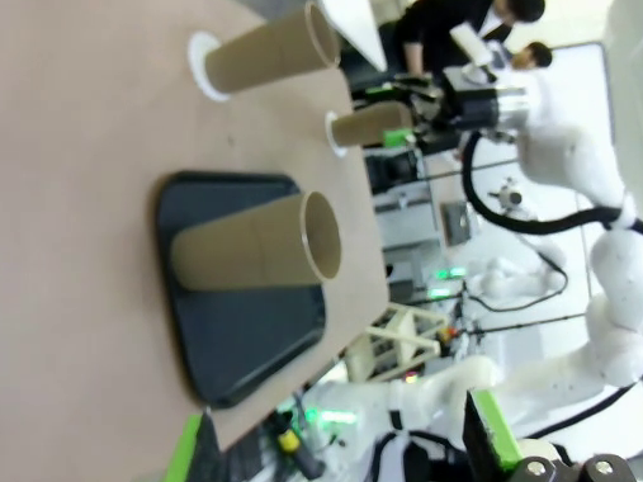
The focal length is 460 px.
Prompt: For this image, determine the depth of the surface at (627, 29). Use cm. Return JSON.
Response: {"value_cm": 303.7}

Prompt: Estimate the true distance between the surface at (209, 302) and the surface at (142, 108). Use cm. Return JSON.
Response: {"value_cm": 22.3}

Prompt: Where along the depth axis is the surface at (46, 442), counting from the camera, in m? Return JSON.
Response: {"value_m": 0.283}

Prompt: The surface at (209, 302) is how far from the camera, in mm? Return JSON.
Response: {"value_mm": 499}

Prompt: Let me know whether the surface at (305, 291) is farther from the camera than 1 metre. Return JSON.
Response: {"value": false}

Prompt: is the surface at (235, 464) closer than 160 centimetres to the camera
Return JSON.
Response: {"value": true}

